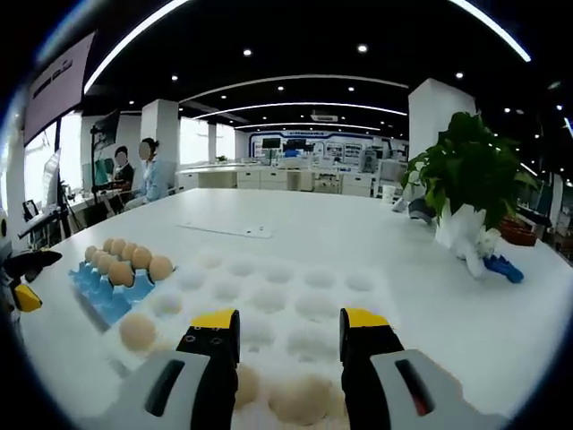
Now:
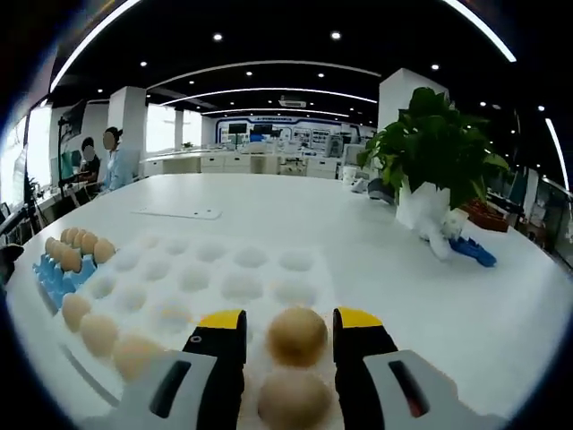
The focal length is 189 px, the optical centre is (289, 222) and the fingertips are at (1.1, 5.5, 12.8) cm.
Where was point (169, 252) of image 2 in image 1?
[234, 272]
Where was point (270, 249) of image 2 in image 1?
[335, 271]
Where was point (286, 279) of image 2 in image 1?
[354, 299]
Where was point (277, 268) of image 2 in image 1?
[344, 289]
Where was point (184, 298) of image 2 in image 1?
[262, 319]
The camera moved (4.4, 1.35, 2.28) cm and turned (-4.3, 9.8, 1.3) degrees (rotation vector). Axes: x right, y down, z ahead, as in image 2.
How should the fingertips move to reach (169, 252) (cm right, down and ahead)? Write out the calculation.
Match in image 1: (234, 272)
Lens distortion: too large to triangulate
Depth by eye ~ 21.2 cm
Right of the camera ~ -15.8 cm
Down from the camera ~ 3.9 cm
Offset = (right, down, depth) - fingertips = (-15.8, 3.9, 21.2) - (1.1, 5.5, 12.8) = (-16.9, -1.6, 8.4) cm
If I closed now, would that point be between the fingertips? no
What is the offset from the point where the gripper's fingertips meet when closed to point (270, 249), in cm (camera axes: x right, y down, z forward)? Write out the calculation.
Match in image 1: (335, 271)
Lens distortion: small
With the camera's turn undone = (335, 271) rotated by (4.3, -9.8, -1.3) degrees = (302, 254)
Shift in x = 302 - 270 = 32 px
Pixels from centre = 302 - 289 = 13 px
Depth = (focal length * move right - pixels from centre * move ahead) / shift = (189 * 4.4 - 13 * 2.28) / 32 = (831.6 - 29.64) / 32 = 801.96 / 32 = 25.1 cm
Right of the camera = (x - centre x) * depth / focal length = (270 - 289) * 25.1 / 189 = -2.5 cm
Down from the camera = (y - centre y) * depth / focal length = (249 - 222) * 25.1 / 189 = 3.6 cm
Offset = (right, down, depth) - fingertips = (-2.5, 3.6, 25.1) - (1.1, 5.5, 12.8) = (-3.6, -1.9, 12.3) cm
If I closed now, would that point be between the fingertips? no
